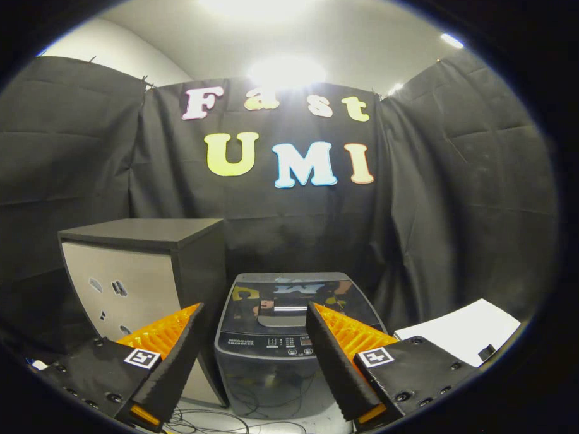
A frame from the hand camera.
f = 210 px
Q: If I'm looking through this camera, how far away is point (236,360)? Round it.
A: ~30 centimetres
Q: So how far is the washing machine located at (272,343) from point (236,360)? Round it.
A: ~8 centimetres
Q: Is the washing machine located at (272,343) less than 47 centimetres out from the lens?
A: yes
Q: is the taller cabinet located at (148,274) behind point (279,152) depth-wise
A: no
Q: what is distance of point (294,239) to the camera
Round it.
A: ~114 centimetres
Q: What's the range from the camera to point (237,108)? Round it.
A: ~114 centimetres
